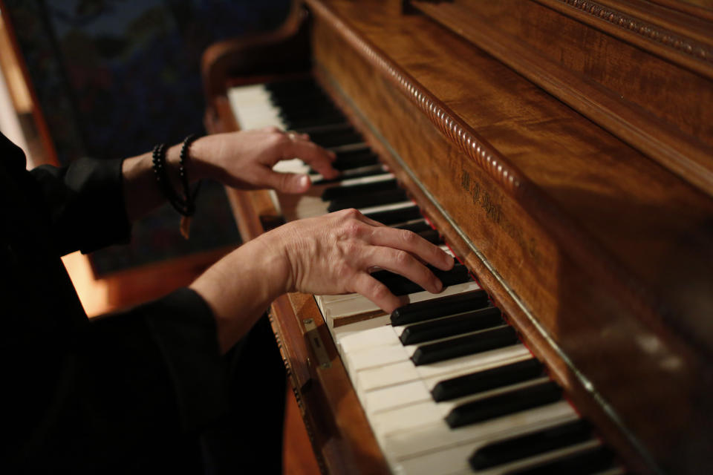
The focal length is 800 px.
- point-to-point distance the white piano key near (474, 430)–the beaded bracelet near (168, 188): 43.3 centimetres
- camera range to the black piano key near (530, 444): 54.9 centimetres
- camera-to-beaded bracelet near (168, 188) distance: 83.5 centimetres
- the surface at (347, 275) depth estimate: 64.1 centimetres
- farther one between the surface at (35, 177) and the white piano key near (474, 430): The surface at (35, 177)
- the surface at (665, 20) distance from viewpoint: 57.8 centimetres
